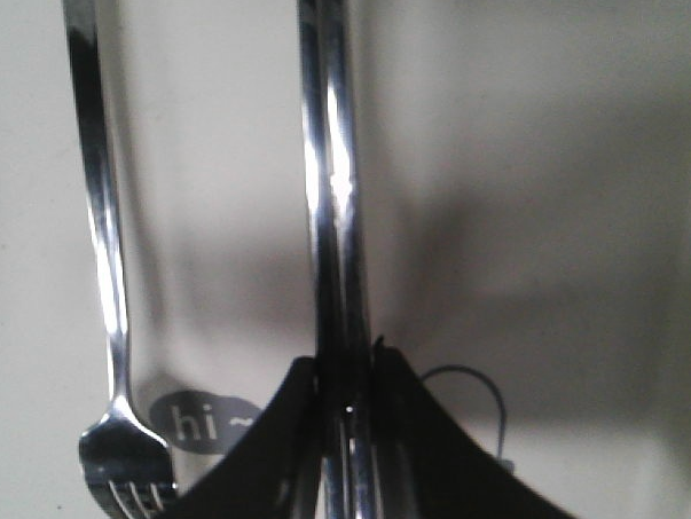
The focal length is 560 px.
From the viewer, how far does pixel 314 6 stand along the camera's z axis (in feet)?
0.361

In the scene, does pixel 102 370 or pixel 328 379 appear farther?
pixel 102 370

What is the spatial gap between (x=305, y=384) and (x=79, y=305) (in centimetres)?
7.3

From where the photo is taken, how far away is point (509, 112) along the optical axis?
0.115 m

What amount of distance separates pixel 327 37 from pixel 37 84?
6.7cm

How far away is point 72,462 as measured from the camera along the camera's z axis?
15.4 cm

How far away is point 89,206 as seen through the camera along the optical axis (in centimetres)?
13.1

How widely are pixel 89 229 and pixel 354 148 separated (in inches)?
2.63

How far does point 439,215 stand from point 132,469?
9.3cm

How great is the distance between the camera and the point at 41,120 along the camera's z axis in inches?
5.04

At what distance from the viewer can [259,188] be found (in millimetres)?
126

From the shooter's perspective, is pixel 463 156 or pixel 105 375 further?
pixel 105 375

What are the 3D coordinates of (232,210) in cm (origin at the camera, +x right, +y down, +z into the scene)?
(-2.6, -1.1, 12.8)

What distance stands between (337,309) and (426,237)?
0.084 ft

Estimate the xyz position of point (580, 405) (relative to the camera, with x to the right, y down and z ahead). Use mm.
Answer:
(53, 33, 131)

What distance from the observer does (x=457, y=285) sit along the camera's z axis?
0.415 ft

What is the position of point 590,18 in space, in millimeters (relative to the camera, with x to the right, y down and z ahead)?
(47, -46, 108)

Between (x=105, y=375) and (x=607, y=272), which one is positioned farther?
(x=105, y=375)

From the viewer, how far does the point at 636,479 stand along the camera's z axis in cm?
13.4

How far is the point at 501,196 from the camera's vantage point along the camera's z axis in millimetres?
120

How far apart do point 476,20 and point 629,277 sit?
0.204 feet
